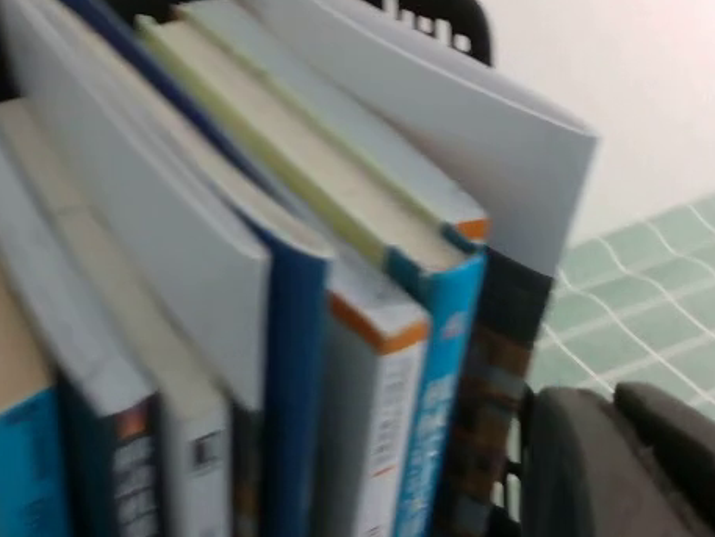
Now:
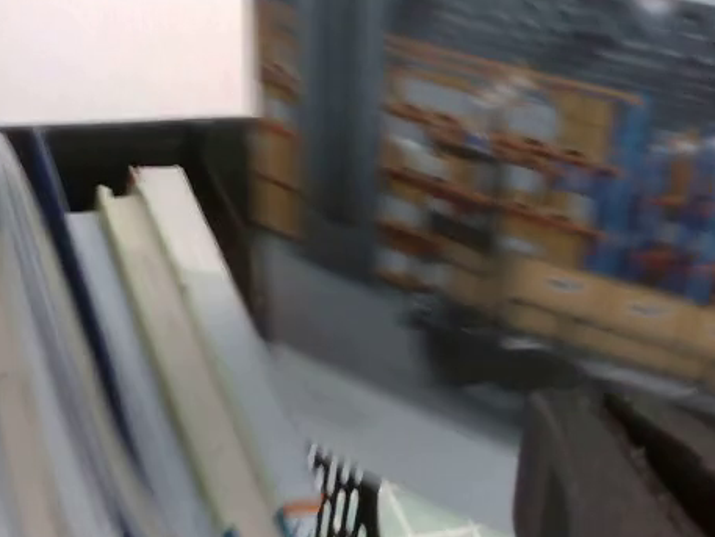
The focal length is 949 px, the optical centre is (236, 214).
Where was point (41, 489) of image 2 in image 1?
[137, 292]
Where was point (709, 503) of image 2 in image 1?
on the gripper
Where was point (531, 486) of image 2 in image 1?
on the gripper
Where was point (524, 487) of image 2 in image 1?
on the gripper
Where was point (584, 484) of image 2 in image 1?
on the gripper
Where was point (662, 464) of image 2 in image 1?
on the gripper
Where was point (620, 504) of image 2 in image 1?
on the gripper
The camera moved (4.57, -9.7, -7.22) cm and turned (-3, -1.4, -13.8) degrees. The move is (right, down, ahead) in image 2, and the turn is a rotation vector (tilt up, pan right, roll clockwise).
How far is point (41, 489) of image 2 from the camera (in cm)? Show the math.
In image 1: (137, 292)
Lens distortion: small
Corrected for the turn = (137, 292) rotated by (3, 1.4, 13.8) degrees = (151, 220)
Parallax in y = 220 − 489 = -269 px
Pixels from centre = 220 − 214 = 6 px
Depth = (focal length × move down − pixels from centre × move ahead) ÷ parallax = (949 × (-9.7) − 6 × (-7.22)) ÷ (-269) = (-9205.3 − (-43.32)) ÷ (-269) = -9161.98 ÷ (-269) = 34.1 cm
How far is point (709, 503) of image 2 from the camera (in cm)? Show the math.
In image 1: it moves with the camera, so can't triangulate
Depth ≈ 9.1 cm
